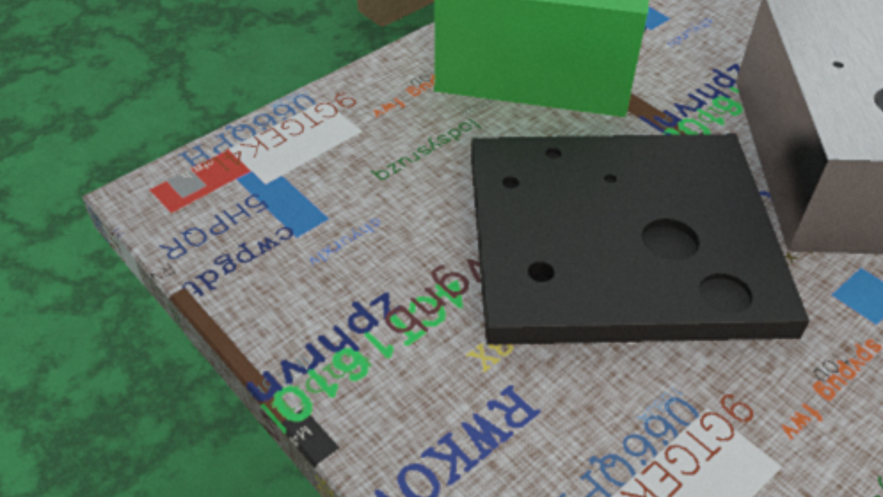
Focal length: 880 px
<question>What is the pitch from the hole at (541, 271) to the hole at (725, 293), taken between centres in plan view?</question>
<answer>97 millimeters</answer>
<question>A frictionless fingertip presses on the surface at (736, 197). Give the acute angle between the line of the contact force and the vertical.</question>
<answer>0°</answer>
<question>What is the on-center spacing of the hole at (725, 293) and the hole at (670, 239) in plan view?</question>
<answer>45 millimeters</answer>
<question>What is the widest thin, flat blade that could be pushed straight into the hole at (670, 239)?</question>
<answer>32 millimeters</answer>
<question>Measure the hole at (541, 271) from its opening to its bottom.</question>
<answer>11 millimeters</answer>
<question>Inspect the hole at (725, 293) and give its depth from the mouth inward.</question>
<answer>4 millimeters</answer>
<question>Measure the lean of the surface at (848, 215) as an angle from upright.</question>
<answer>0°</answer>
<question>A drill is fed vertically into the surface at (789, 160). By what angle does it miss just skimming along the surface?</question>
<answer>0°</answer>
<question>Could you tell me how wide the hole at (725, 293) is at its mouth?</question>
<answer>28 millimeters</answer>
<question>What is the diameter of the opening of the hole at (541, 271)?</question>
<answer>15 millimeters</answer>
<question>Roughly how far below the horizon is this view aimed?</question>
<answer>48°</answer>
